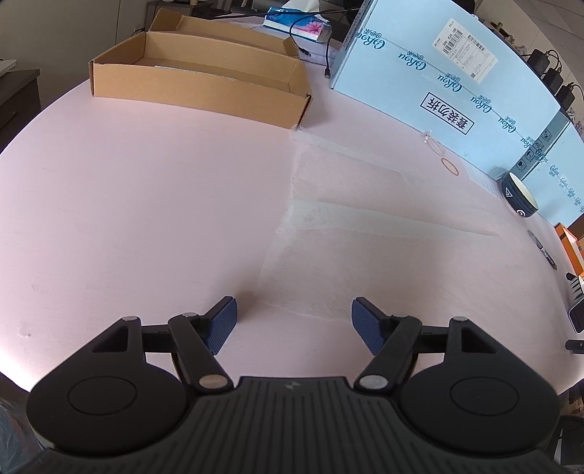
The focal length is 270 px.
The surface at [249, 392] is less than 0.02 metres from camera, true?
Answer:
No.
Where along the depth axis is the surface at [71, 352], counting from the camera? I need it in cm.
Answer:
11.1 centimetres.
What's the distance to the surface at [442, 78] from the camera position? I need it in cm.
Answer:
39.7 centimetres.
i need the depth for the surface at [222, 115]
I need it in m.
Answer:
0.289 metres.
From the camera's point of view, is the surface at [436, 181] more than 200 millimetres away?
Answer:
Yes.
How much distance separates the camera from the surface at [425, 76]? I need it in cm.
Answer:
40.4 centimetres.
